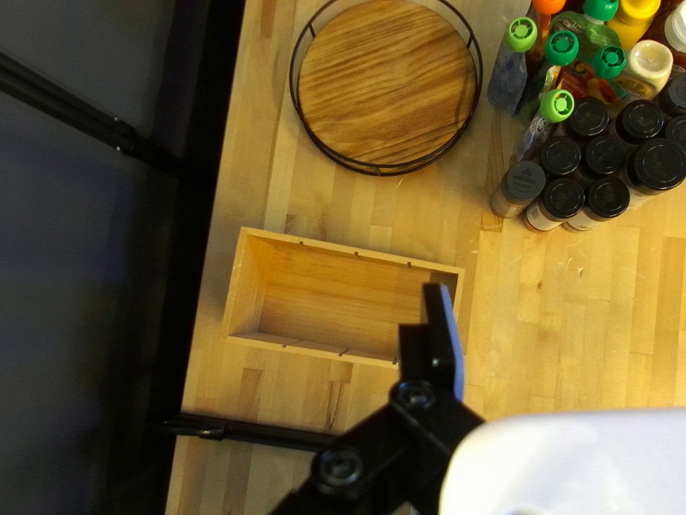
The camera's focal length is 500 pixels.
Input: Figure out whether the spot at pixel [566, 390] or the spot at pixel [567, 464] is nearer the camera.
Output: the spot at pixel [567, 464]
Input: The spot at pixel [318, 32] or the spot at pixel [2, 158]: which one is nearer the camera?
Output: the spot at pixel [2, 158]
Input: How far off is the spot at pixel [512, 120] from whoever took this picture, in cm?
Output: 63.9cm
Input: Roughly how far is the spot at pixel [2, 158] from the spot at pixel [512, 120] in the actual scene, in cm?
Output: 58.9cm
Input: Tell me how far into the scene the spot at pixel [482, 221] sits, measured from the camera. Report lengths in cm.
Output: 63.1cm
Input: Where along the depth axis is the spot at pixel [408, 357], counting from the camera, in cm?
Output: 12.4cm
